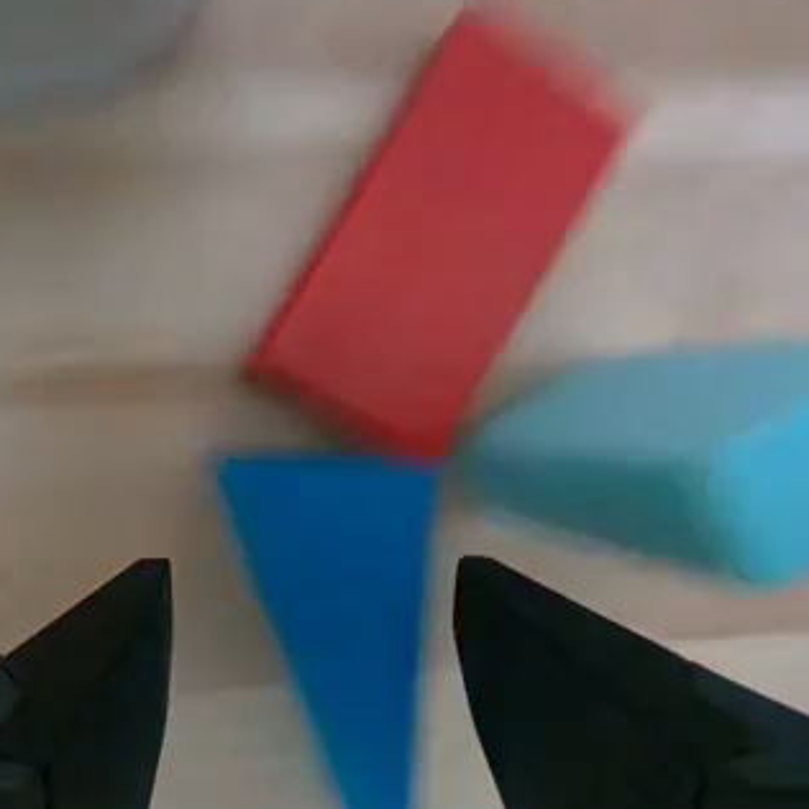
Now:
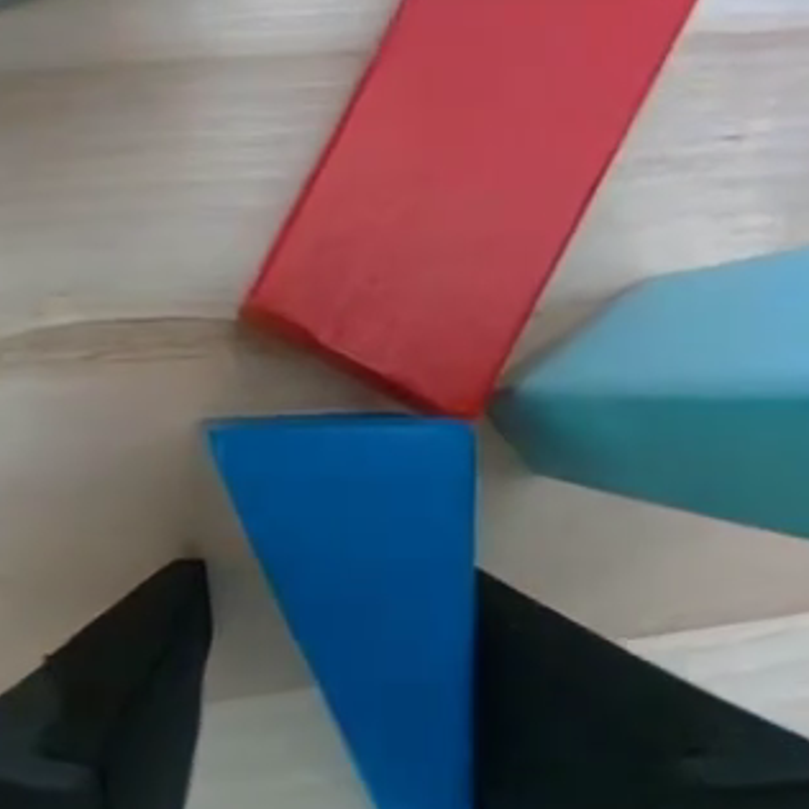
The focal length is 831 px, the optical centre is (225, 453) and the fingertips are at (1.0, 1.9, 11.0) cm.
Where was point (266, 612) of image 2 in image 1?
[250, 616]
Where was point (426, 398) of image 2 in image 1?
[399, 441]
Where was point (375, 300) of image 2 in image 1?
[358, 359]
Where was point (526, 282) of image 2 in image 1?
[483, 354]
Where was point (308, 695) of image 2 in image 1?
[285, 689]
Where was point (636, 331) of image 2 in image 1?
[568, 402]
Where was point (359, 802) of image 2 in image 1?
[327, 787]
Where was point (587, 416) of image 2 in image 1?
[525, 464]
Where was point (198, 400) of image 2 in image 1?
[204, 432]
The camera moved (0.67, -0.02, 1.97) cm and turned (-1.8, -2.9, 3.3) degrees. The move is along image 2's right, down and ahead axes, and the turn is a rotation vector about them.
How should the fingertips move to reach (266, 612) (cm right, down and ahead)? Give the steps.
Same point in image 1: (250, 616)
Lens distortion: small
With the camera's turn undone = (250, 616) rotated by (1.8, 2.9, -3.3) degrees = (301, 587)
Shift in x = 301 − 266 = 35 px
Pixels from centre = 301 − 225 = 76 px
Depth = (focal length × move right − pixels from centre × move ahead) / shift = (831 × 0.67 − 76 × 1.97) / 35 = (556.77 − 149.72) / 35 = 407.05 / 35 = 11.6 cm
Right of the camera = (x − centre x) × depth / focal length = (266 − 225) × 11.6 / 831 = 0.6 cm
Down from the camera = (y − centre y) × depth / focal length = (612 − 453) × 11.6 / 831 = 2.2 cm
From the fingertips = (right, down, depth) − fingertips = (0.6, 2.2, 11.6) − (1.0, 1.9, 11.0) = (-0.4, 0.3, 0.6) cm
Would closing now pinch that exact spot? yes
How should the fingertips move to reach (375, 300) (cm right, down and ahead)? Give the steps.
Same point in image 1: (358, 359)
Lens distortion: small
With the camera's turn undone = (358, 359) rotated by (1.8, 2.9, -3.3) degrees = (396, 323)
Shift in y = 323 − 300 = 23 px
Pixels from centre = 323 − 453 = -130 px
Depth = (focal length × move down − pixels from centre × move ahead) / shift = (831 × (-0.02) − (-130) × 1.97) / 23 = (-16.62 − (-256.1)) / 23 = 239.48 / 23 = 10.4 cm
Right of the camera = (x − centre x) × depth / focal length = (375 − 225) × 10.4 / 831 = 1.9 cm
Down from the camera = (y − centre y) × depth / focal length = (300 − 453) × 10.4 / 831 = -1.9 cm
From the fingertips = (right, down, depth) − fingertips = (1.9, -1.9, 10.4) − (1.0, 1.9, 11.0) = (0.9, -3.8, -0.6) cm
Would closing now pinch that exact spot? no
